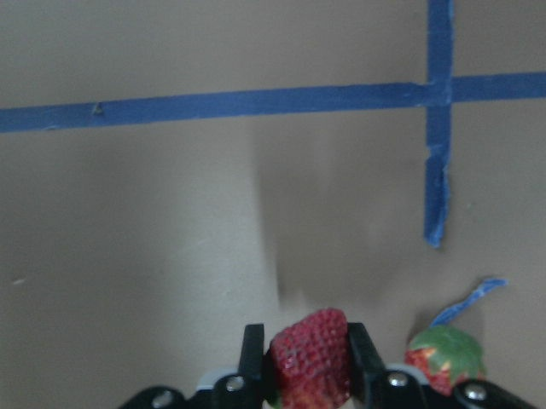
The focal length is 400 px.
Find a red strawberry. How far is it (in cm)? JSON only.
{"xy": [310, 351], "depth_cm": 13.1}
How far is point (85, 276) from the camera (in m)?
0.18
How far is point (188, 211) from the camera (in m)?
0.17
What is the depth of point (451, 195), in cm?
16.3
